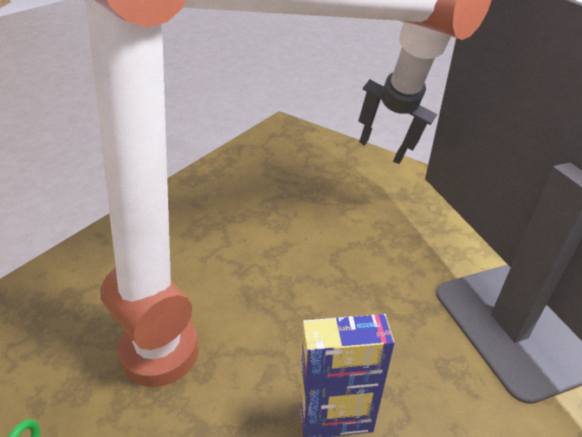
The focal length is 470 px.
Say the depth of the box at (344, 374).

49.8 cm

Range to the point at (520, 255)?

63.0 cm

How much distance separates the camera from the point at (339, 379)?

50.4 cm

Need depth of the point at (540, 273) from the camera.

60.2 cm

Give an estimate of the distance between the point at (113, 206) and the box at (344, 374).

30.0 cm

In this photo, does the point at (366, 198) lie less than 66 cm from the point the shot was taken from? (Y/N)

N

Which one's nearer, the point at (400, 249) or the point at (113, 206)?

The point at (113, 206)

